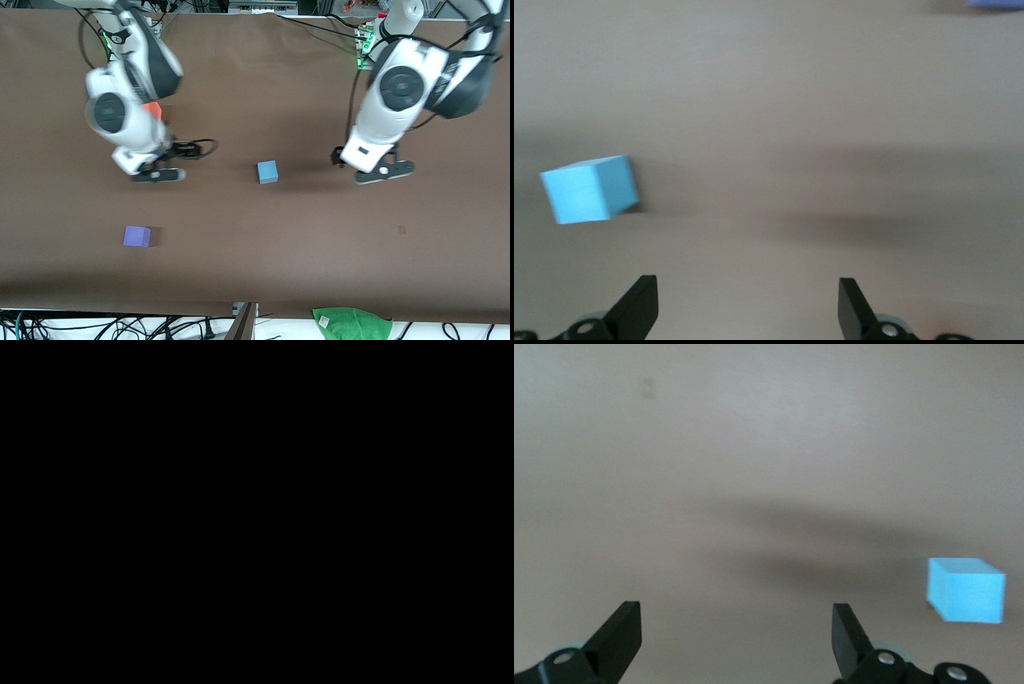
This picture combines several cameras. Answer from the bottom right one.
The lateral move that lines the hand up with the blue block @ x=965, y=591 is 25.8 centimetres right.
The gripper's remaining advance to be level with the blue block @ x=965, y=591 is 21.5 centimetres.
